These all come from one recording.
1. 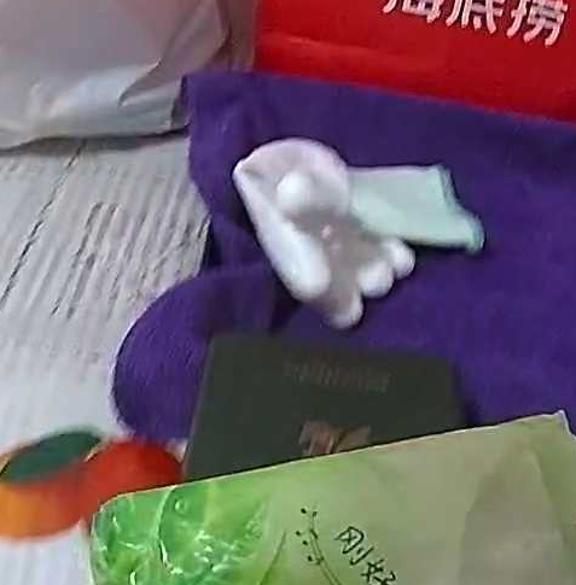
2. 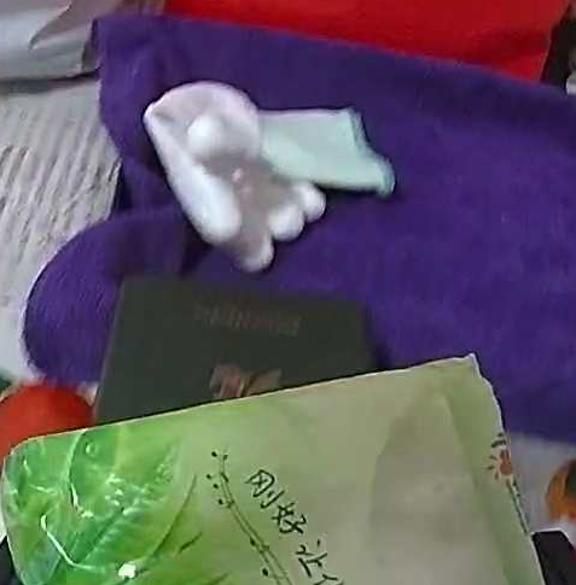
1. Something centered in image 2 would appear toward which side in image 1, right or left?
right
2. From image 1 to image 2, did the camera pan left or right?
right
